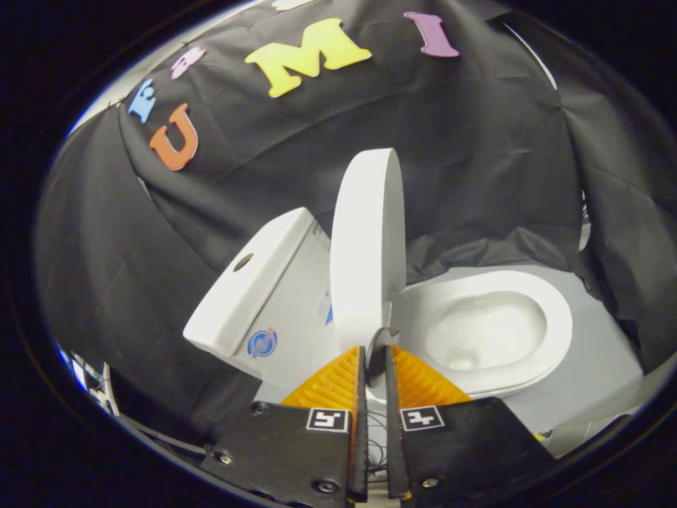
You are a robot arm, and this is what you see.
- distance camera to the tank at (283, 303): 35.1 centimeters
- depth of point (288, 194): 87.6 centimeters
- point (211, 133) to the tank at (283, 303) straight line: 84.4 centimeters
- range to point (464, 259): 97.9 centimeters
